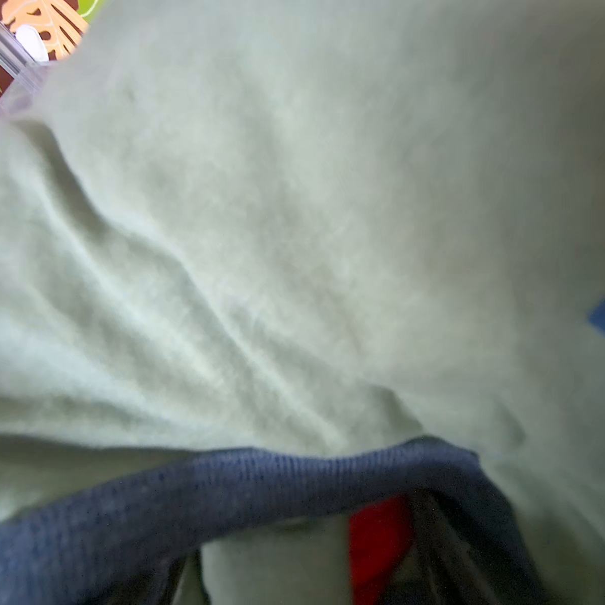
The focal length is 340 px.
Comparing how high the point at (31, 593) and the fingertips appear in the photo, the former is lower.
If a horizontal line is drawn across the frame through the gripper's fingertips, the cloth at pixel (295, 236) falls above it.
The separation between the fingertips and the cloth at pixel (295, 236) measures 7.1cm.
